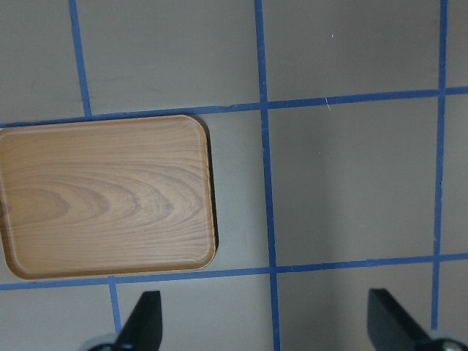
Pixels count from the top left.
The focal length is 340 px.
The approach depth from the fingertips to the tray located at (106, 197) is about 33 centimetres.
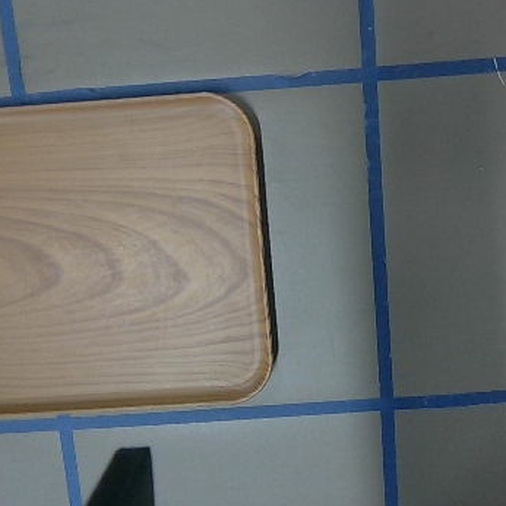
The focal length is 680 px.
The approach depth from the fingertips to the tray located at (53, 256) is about 33 centimetres.
